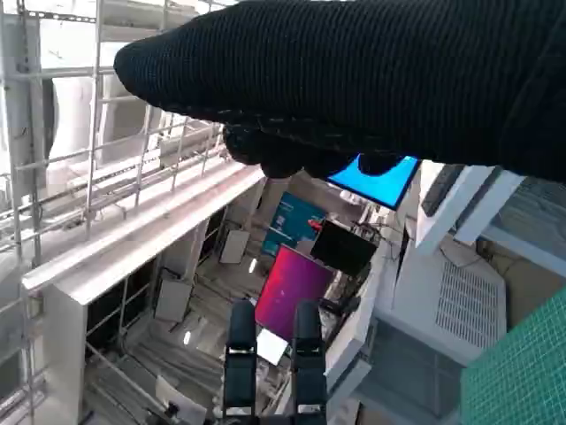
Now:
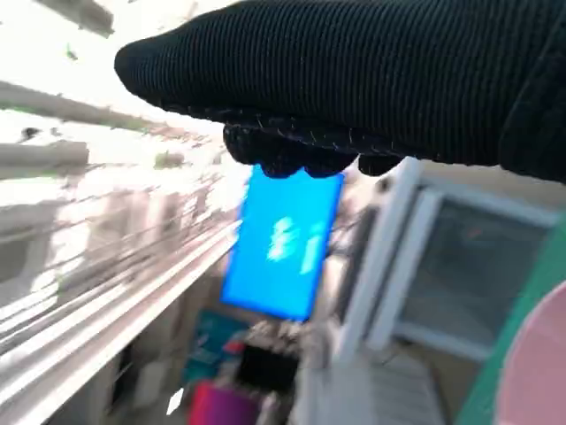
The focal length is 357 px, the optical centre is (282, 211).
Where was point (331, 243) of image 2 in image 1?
hidden
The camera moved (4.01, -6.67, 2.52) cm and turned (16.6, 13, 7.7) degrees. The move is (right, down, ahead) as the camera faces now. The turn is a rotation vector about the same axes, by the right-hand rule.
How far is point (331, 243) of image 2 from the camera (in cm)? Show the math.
In image 1: hidden, so can't triangulate
Depth by eye ≈ 83.4 cm
